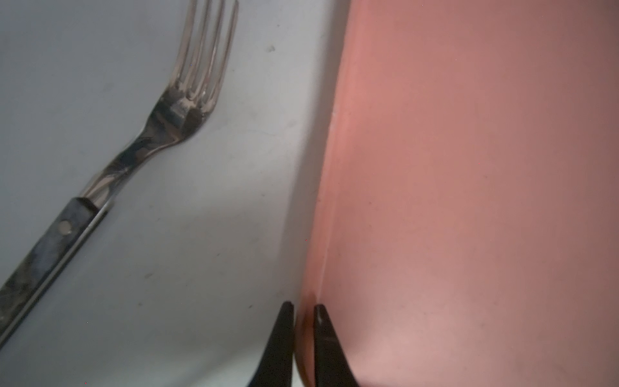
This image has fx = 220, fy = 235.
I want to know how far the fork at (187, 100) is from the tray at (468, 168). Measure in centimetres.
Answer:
The 3D distance between the fork at (187, 100) and the tray at (468, 168) comes to 13.4 cm.
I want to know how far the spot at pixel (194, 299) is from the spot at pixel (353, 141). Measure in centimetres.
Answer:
The 3D distance between the spot at pixel (194, 299) and the spot at pixel (353, 141) comes to 9.9 cm.
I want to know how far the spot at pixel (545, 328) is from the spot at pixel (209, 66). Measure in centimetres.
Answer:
The 3D distance between the spot at pixel (545, 328) and the spot at pixel (209, 66) comes to 19.2 cm.
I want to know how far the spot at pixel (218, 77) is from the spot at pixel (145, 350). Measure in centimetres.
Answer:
The 3D distance between the spot at pixel (218, 77) and the spot at pixel (145, 350) comes to 12.1 cm.
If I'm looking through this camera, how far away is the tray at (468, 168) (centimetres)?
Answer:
The tray at (468, 168) sits 10.0 cm from the camera.
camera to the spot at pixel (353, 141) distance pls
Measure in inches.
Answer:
The spot at pixel (353, 141) lies at roughly 3.9 in from the camera.
